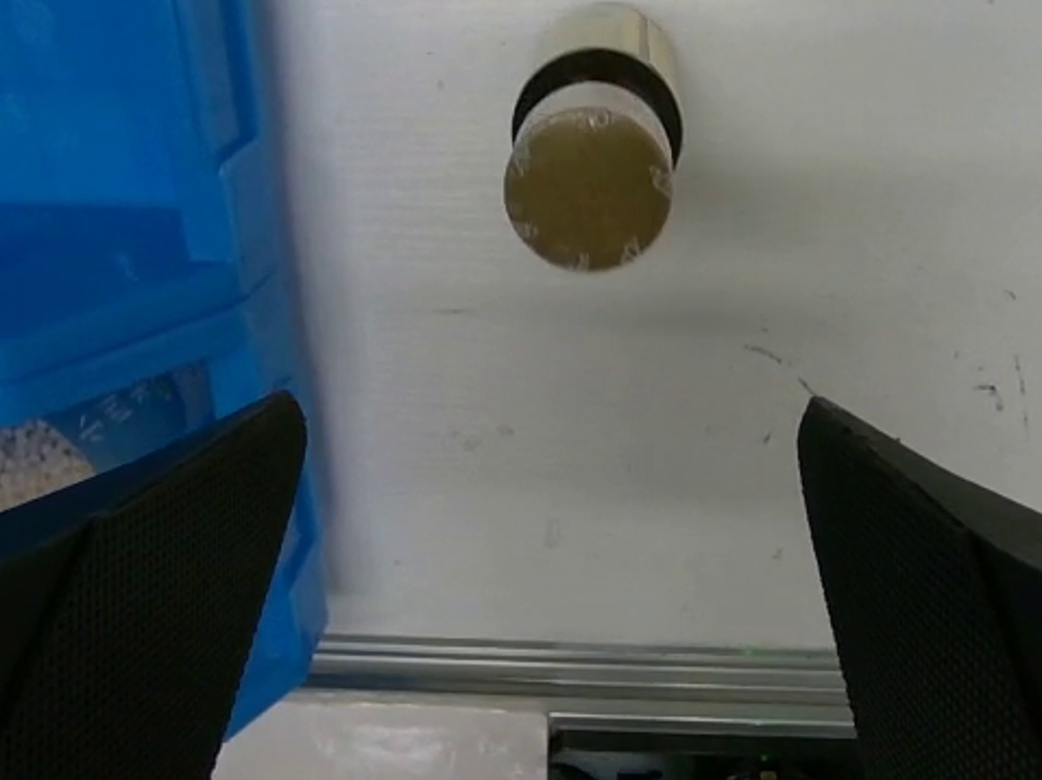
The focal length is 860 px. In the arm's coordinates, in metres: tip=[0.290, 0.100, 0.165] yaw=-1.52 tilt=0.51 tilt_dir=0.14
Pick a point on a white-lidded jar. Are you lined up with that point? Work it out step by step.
White-lidded jar: at (596, 120)
Where the gripper would land: (591, 200)
Offset right in the picture ≈ 0.008 m
Offset up in the picture ≈ 0.050 m
Picture right, in the arm's axes = (cos(yaw), sin(yaw)) = (cos(-1.52), sin(-1.52)) = (0.051, -0.999)
Picture up, in the arm's axes = (-sin(yaw), cos(yaw)) = (0.999, 0.051)
Move = offset right × picture right + offset up × picture up = 0.008 × (0.051, -0.999) + 0.050 × (0.999, 0.051) = (0.050, -0.005) m
Goal = tip + move = (0.290, 0.100) + (0.050, -0.005) = (0.340, 0.095) m
Distance to move = √(0.050² + (-0.005)²) = 0.050 m
Lined up (within 0.02 m)? 0.050 ≥ 0.02, so no
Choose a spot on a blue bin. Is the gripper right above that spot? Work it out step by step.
Blue bin: at (88, 242)
Where the gripper would land: (591, 200)
Offset right in the picture ≈ -0.157 m
Offset up in the picture ≈ -0.006 m
Picture right, in the arm's axes = (cos(yaw), sin(yaw)) = (cos(-1.52), sin(-1.52)) = (0.051, -0.999)
Picture up, in the arm's axes = (-sin(yaw), cos(yaw)) = (0.999, 0.051)
Move = offset right × picture right + offset up × picture up = -0.157 × (0.051, -0.999) + (-0.006) × (0.999, 0.051) = (-0.014, 0.157) m
Goal = tip + move = (0.290, 0.100) + (-0.014, 0.157) = (0.276, 0.257) m
Distance to move = √((-0.014)² + 0.157²) = 0.158 m
Lined up (within 0.02 m)? 0.158 ≥ 0.02, so no
